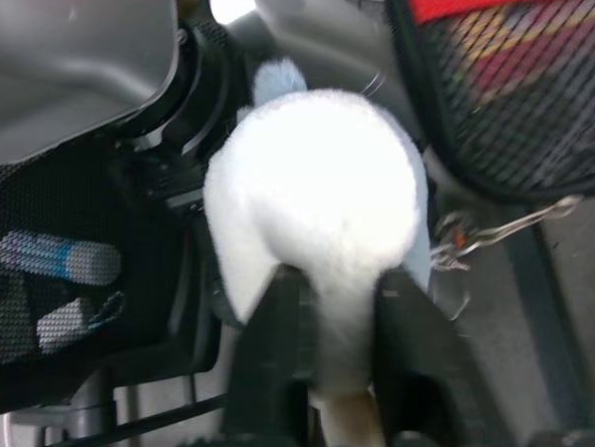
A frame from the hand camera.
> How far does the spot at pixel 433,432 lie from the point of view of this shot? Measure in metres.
Roughly 0.062 m from the viewpoint.
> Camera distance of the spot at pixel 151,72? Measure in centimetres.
15.3 cm or so.
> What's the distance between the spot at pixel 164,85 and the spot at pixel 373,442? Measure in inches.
5.8 in
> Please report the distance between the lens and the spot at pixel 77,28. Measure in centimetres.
Looks like 12.5 cm.
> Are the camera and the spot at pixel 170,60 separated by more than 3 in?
Yes.
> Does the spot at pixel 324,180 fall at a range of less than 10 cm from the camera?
Yes.
